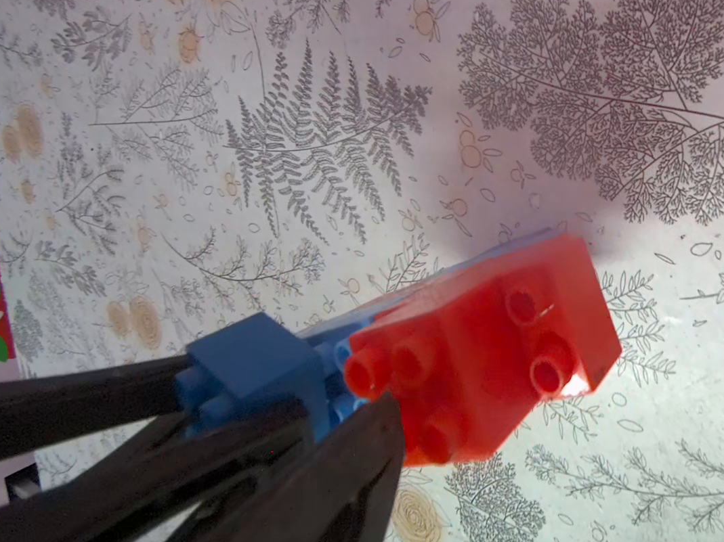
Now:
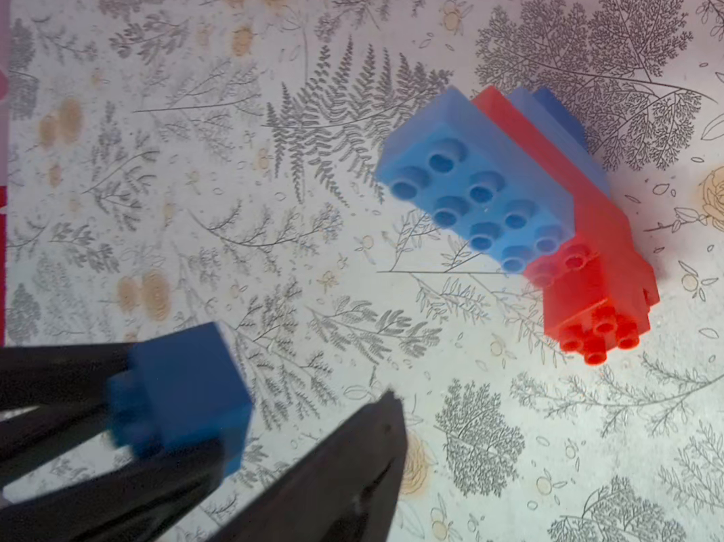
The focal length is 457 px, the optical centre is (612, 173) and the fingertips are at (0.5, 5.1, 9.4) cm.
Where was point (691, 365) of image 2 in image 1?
out of view
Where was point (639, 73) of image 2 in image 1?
[670, 97]
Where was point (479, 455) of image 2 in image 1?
[496, 524]
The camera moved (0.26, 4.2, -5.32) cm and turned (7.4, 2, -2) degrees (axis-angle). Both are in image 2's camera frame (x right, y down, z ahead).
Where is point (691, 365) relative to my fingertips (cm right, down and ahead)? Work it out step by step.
Same point in image 1: out of view, so can't triangulate
Depth by eye ≈ 21.6 cm
Right of the camera ≈ 3.8 cm
Down from the camera ≈ 8.5 cm
Offset = (right, down, depth) - fingertips = (3.8, 8.5, 21.6) - (0.5, 5.1, 9.4) = (3.3, 3.4, 12.2) cm
Between the fingers? no
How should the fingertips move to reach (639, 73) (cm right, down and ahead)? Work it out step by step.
Same point in image 1: (670, 97)
Lens distortion: small
Without the rotation = (670, 97) rotated by (-7.4, -2, 2) degrees = (655, 159)
Parallax in y = 159 - 73 = 86 px
Pixels from centre = 159 - 173 = -14 px
Depth = (focal length × move down - pixels from centre × move ahead) / parallax = (457 × 4.2 - (-14) × (-5.32)) / 86 = (1919.4 - 74.48) / 86 = 1844.92 / 86 = 21.5 cm
Right of the camera ≈ 1.3 cm
Down from the camera ≈ -4.4 cm
Offset = (right, down, depth) - fingertips = (1.3, -4.4, 21.5) - (0.5, 5.1, 9.4) = (0.8, -9.5, 12.1) cm
Between the fingers? no
